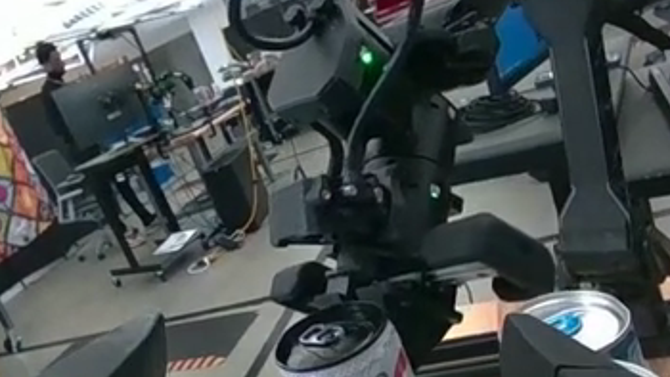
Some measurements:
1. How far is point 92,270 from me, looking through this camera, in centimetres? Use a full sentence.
In this image, the depth of point 92,270 is roughly 501.1 cm.
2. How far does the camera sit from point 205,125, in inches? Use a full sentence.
In this image, the depth of point 205,125 is roughly 192.2 in.
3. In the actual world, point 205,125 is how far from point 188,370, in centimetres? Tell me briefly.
Straight-line distance, point 205,125 to point 188,370: 246.0 cm.
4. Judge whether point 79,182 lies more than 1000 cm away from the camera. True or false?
False
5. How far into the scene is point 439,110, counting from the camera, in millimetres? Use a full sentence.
The range from the camera to point 439,110 is 403 mm.
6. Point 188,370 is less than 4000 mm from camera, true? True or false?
True
